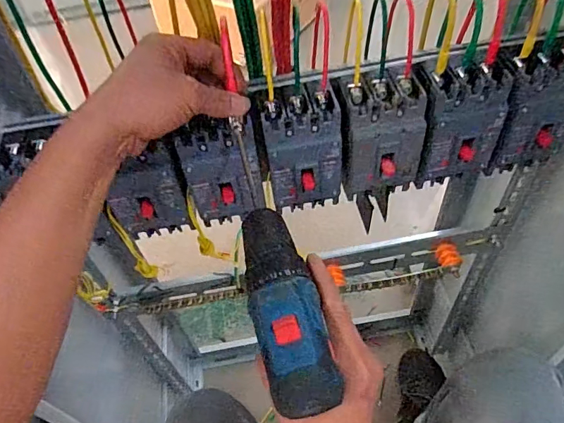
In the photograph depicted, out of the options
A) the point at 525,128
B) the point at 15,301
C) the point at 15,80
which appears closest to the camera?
the point at 15,301

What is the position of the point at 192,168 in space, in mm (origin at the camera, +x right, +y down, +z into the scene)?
(-88, -40, 443)

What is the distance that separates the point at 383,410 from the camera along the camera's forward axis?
3.663 feet

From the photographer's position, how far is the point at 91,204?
0.321m

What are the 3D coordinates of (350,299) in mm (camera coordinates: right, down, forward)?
(204, 269, 1300)

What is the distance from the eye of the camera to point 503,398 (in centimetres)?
40.5

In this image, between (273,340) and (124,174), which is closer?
(273,340)

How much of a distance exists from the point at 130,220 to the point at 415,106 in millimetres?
311

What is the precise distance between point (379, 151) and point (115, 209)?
274 millimetres

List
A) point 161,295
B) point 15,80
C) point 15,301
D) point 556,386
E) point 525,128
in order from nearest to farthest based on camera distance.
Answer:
point 15,301, point 556,386, point 525,128, point 15,80, point 161,295

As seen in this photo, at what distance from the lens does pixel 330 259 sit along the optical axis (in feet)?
2.350

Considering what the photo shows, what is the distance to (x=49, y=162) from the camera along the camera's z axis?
0.973 feet

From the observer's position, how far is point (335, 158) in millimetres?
456

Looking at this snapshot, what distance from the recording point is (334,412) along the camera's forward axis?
11.86 inches

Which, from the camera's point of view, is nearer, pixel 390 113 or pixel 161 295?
pixel 390 113

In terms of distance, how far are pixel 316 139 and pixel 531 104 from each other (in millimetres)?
219

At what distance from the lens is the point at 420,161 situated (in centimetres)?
48.2

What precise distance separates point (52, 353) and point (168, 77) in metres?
0.221

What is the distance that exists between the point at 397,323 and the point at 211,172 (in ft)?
3.090

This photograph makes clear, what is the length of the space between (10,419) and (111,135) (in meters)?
0.194

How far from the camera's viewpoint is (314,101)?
442 millimetres

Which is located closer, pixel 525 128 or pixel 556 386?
pixel 556 386

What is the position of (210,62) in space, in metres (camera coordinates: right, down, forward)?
(-0.062, -0.127, 0.402)
